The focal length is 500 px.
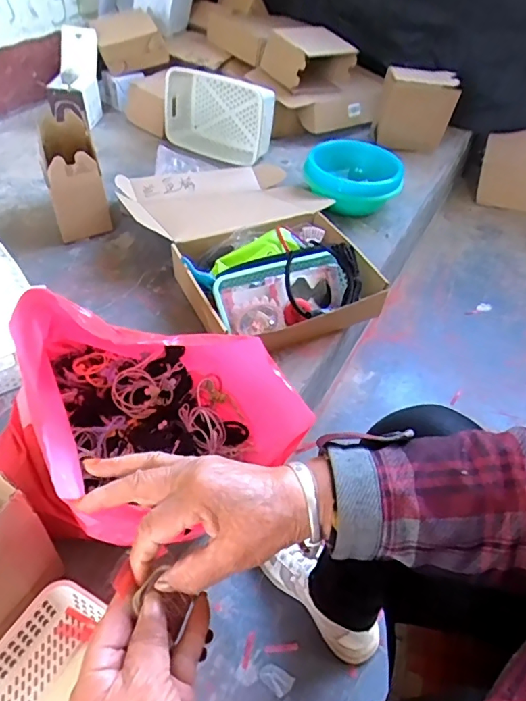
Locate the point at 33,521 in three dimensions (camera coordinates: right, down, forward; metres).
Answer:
(-0.225, 0.168, 0.488)

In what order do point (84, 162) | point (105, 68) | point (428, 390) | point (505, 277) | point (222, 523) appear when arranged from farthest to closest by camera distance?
point (105, 68) → point (505, 277) → point (428, 390) → point (84, 162) → point (222, 523)

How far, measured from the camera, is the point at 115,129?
5.206ft

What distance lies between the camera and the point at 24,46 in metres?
1.51

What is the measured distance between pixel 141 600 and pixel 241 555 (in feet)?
0.24

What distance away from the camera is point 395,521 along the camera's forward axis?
32.1 centimetres

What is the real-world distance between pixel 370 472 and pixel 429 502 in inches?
1.69

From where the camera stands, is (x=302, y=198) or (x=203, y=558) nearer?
(x=203, y=558)

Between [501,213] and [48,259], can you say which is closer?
[48,259]

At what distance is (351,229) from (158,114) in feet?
2.34

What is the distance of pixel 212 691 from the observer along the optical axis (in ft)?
2.25

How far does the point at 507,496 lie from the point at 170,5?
1925 millimetres

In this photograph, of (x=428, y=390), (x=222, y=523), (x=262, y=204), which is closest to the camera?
(x=222, y=523)

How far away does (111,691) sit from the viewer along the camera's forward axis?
25.9cm

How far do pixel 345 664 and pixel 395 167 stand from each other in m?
1.06

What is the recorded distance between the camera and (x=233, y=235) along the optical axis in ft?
3.28

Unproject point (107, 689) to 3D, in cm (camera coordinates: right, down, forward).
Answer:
(-8.3, 18.0, 26.3)

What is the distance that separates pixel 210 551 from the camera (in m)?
0.30

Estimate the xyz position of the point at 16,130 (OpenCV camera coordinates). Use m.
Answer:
(-0.722, -0.646, 1.456)

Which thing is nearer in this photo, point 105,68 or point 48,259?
point 48,259

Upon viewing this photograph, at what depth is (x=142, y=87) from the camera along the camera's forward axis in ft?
4.87

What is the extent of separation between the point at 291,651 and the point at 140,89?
1.51 meters

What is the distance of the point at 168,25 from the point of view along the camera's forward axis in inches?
68.95
